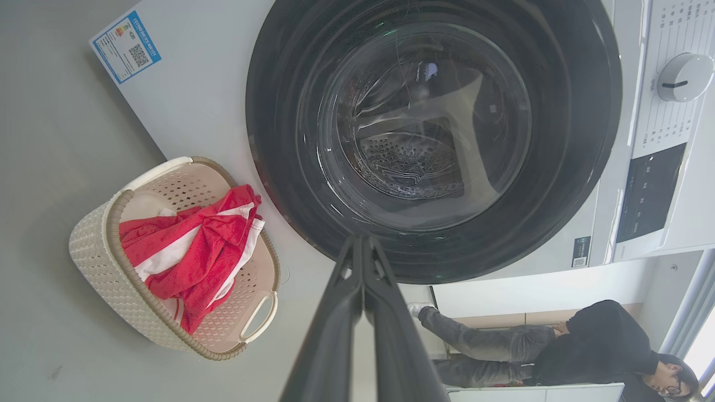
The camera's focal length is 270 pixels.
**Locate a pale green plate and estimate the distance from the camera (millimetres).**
pale green plate not found

